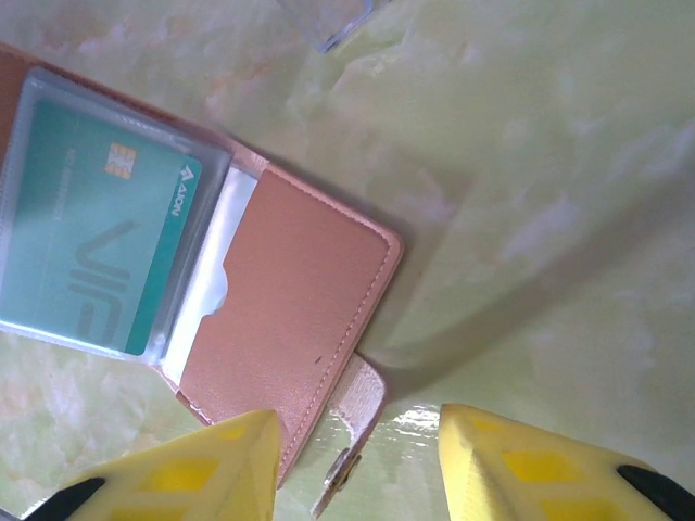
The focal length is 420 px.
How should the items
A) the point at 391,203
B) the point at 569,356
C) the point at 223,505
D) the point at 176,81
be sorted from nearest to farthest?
1. the point at 223,505
2. the point at 569,356
3. the point at 391,203
4. the point at 176,81

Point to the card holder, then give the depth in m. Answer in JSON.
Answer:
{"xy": [310, 288], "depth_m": 0.147}

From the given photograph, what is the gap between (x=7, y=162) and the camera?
139 millimetres

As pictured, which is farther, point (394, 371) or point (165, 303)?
point (165, 303)

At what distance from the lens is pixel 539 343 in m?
0.113

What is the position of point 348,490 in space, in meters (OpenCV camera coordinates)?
(-0.001, 0.078, 0.143)

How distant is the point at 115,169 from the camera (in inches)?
5.75

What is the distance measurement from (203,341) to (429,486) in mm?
99

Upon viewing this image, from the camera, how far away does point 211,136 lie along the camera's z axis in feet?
0.538

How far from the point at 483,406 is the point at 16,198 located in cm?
16.7

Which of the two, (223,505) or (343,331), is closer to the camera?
(223,505)

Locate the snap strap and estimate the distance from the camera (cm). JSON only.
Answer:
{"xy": [358, 407], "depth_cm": 13.9}

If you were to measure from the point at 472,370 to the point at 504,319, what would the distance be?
0.018m

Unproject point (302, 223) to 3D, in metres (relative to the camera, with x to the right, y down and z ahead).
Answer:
(-0.016, -0.013, 0.145)

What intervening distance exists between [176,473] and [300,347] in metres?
0.079

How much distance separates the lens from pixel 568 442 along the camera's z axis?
2.80 inches

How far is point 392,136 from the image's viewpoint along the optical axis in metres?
0.130

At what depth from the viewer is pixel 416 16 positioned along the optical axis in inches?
4.92

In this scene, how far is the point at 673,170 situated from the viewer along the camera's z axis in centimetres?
9.7
